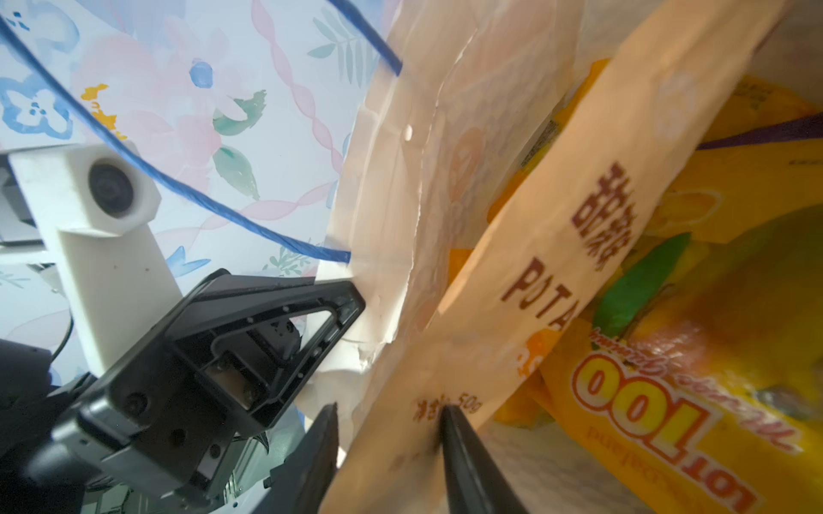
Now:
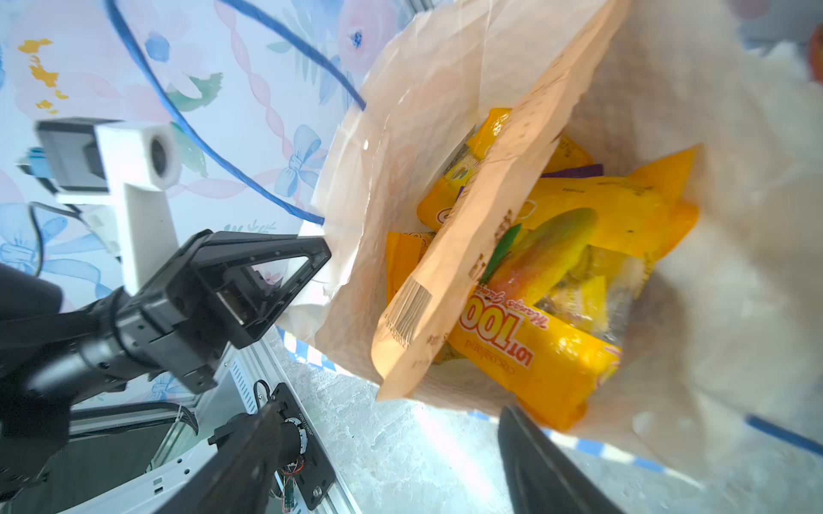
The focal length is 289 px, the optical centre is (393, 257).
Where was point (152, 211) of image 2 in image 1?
[125, 261]
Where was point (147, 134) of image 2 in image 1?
[79, 158]
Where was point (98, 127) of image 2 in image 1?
[13, 157]
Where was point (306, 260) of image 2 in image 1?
[329, 315]
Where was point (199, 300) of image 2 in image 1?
[178, 385]
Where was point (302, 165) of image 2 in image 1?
hidden
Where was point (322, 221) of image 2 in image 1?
[347, 257]
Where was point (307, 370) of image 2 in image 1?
hidden
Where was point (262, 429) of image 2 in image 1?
on the gripper
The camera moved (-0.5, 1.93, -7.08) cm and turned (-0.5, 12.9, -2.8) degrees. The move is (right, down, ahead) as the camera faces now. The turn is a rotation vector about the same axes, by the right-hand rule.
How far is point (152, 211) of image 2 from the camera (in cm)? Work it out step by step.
Match in image 1: (125, 261)
Lens distortion: small
With the camera's turn undone = (125, 261) rotated by (0.5, -12.9, 2.8) degrees = (-31, 240)
Parallax in x = -31 - 152 = -183 px
Pixels from centre = -31 - 393 = -424 px
Depth = (focal length × move right - pixels from centre × move ahead) / parallax = (289 × (-0.5) - (-424) × (-7.08)) / (-183) = (-144.5 - 3001.92) / (-183) = -3146.42 / (-183) = 17.2 cm
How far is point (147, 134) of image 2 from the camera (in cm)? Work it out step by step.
Match in image 1: (79, 158)
Lens distortion: small
With the camera's turn undone = (79, 158) rotated by (0.5, -12.9, 2.8) degrees = (-107, 96)
Parallax in x = -107 - 147 = -254 px
Pixels from centre = -107 - 393 = -500 px
Depth = (focal length × move right - pixels from centre × move ahead) / parallax = (289 × (-0.5) - (-500) × (-7.08)) / (-254) = (-144.5 - 3540) / (-254) = -3684.5 / (-254) = 14.5 cm
